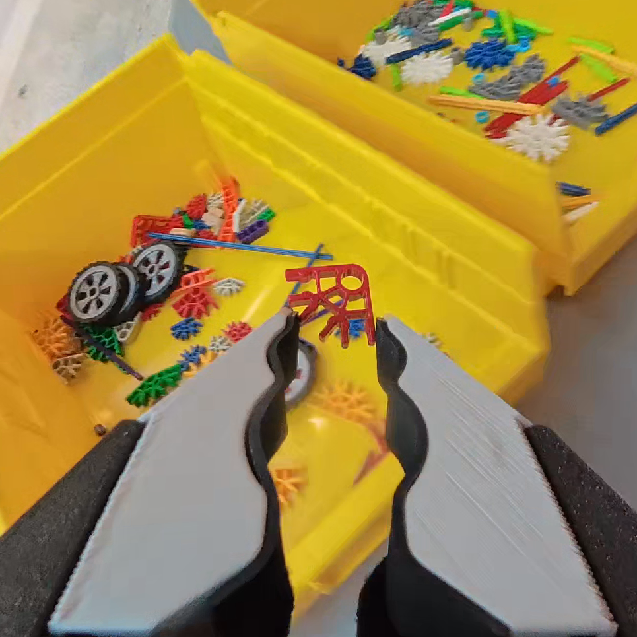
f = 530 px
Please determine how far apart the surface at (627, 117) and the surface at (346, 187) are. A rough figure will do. 20 cm.
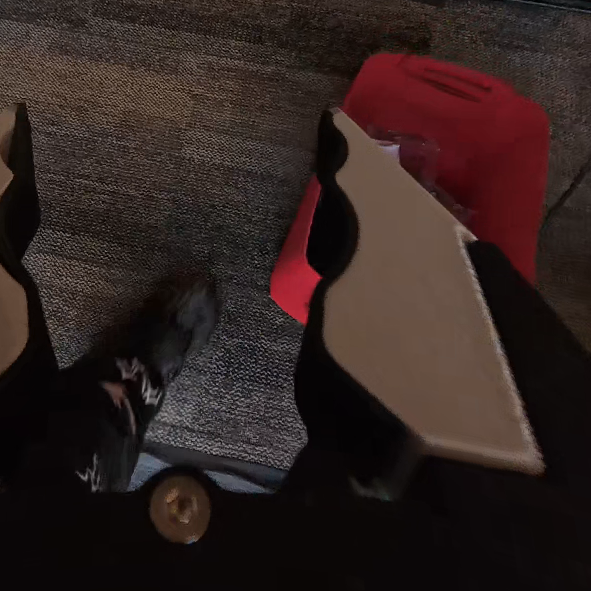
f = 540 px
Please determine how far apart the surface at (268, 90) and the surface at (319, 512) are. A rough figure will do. 115 cm.
